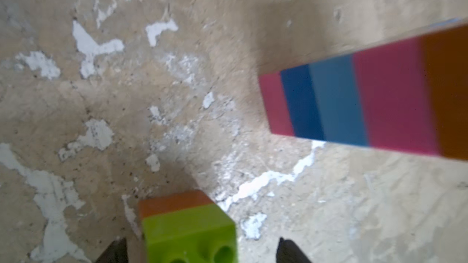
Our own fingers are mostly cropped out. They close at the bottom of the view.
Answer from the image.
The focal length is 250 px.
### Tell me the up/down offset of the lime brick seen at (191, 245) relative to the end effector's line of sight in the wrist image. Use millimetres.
up 13 millimetres

